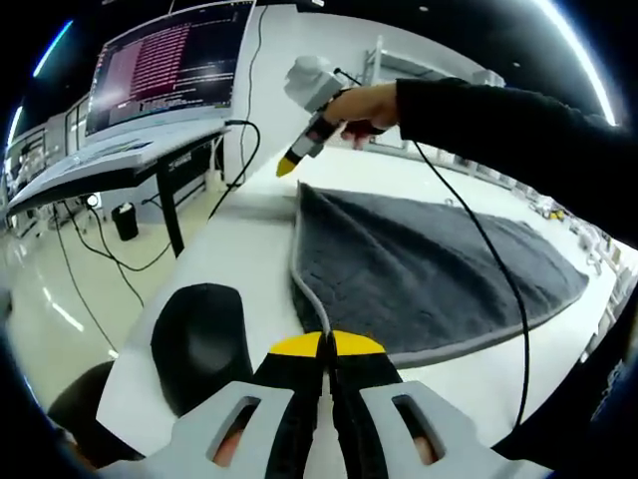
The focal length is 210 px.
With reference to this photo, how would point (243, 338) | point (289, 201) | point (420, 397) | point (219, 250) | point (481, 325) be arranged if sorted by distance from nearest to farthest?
point (420, 397) → point (243, 338) → point (481, 325) → point (219, 250) → point (289, 201)

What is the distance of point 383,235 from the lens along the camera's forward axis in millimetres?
256

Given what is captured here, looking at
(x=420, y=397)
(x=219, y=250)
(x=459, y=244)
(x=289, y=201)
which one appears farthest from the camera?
(x=289, y=201)

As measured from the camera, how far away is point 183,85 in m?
0.207

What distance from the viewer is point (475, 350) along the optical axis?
122mm

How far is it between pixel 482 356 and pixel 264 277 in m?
0.204

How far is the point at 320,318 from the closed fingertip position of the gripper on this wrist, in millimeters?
14

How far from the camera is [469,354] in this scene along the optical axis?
0.393 feet

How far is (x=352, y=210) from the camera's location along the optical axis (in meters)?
0.303

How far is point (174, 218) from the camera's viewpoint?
401 millimetres

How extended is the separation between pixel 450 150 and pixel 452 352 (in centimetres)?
21.7

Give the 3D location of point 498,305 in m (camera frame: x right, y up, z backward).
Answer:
(0.183, -0.070, -0.154)

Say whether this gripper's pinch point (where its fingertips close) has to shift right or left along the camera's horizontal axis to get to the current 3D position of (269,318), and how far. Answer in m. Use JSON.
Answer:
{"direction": "left", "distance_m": 0.036}

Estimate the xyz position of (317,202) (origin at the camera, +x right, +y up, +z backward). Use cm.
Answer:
(-0.8, 5.3, -30.8)

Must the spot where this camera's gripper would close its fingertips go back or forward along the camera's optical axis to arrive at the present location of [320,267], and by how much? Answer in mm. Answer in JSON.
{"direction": "forward", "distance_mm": 71}

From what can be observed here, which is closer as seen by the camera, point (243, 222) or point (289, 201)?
point (243, 222)

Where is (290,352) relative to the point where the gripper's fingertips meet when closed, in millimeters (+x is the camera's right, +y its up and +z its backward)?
(-12, -1, 39)

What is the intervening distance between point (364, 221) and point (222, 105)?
0.882 ft

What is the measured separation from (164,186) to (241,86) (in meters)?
2.508

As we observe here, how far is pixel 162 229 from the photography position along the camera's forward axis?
1.536m

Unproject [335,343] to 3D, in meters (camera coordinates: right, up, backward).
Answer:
(0.006, -0.052, -0.096)

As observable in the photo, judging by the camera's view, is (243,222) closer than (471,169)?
Yes

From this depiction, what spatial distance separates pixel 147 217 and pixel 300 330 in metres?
2.208

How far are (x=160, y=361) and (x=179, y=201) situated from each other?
2.186 meters

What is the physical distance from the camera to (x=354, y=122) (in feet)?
0.933

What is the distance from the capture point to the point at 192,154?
1.822 m
